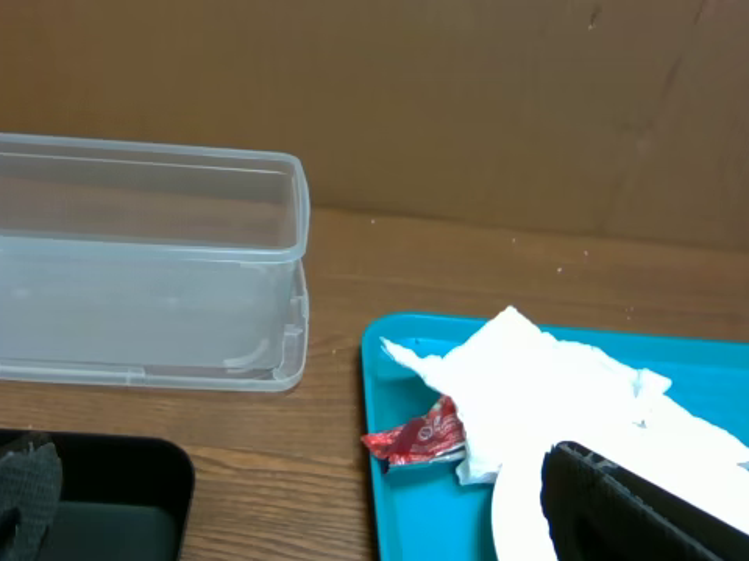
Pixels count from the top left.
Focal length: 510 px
1. Suppose two copies of the teal tray @ (737, 379) slid sideways at the same speed in opposite directions. Which way, right or left, is the one that exits the photo first going?
Right
2. Suppose someone pokes the white napkin @ (537, 387) so it slides right in the picture; does it go toward the centre or away from the centre of the frame?
Away from the centre
